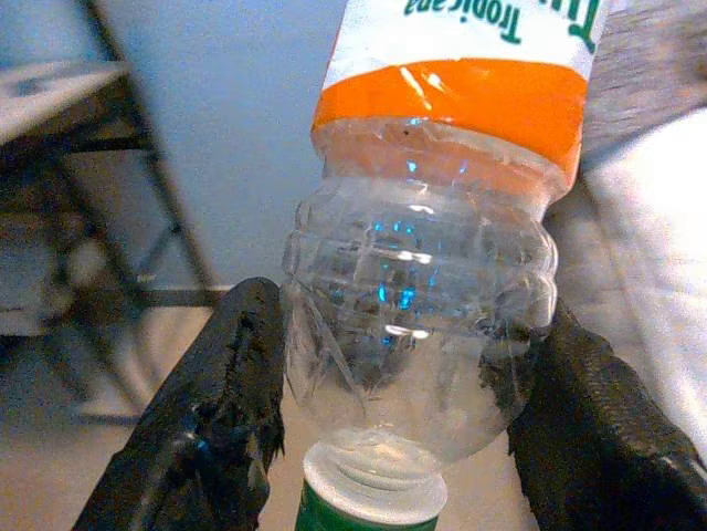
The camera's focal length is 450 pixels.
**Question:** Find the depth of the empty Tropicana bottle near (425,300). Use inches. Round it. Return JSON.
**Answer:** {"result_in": 3}

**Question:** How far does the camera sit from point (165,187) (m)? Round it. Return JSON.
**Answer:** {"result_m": 0.91}

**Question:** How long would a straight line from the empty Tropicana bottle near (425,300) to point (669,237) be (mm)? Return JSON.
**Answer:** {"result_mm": 439}

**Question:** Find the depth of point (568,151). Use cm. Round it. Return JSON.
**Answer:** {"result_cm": 7}

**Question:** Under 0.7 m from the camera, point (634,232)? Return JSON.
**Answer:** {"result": true}

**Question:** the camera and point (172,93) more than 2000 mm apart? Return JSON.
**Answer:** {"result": false}

